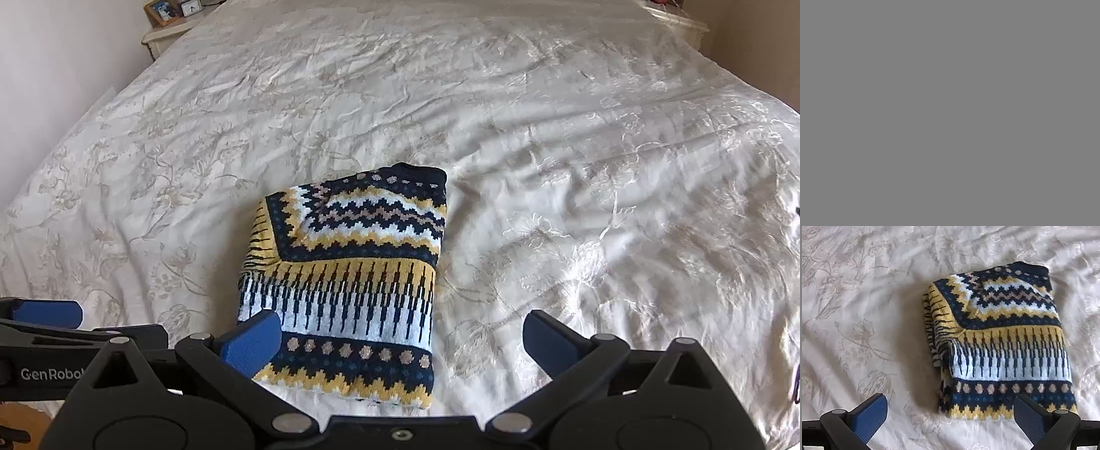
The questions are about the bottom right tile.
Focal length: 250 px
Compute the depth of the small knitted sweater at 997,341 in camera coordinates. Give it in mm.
330 millimeters
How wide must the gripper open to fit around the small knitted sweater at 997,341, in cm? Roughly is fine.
19 centimeters
